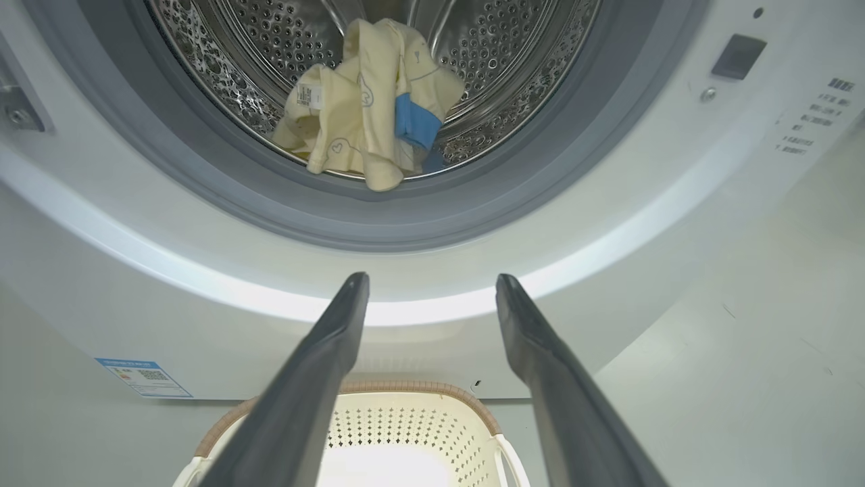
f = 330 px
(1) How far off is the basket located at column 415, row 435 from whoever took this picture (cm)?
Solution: 40.8 cm
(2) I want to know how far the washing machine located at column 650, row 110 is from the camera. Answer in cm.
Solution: 19.5 cm
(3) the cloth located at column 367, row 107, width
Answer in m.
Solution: 0.125 m
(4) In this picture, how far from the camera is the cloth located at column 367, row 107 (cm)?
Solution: 25.5 cm
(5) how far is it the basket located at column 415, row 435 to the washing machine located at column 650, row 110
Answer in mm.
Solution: 417 mm
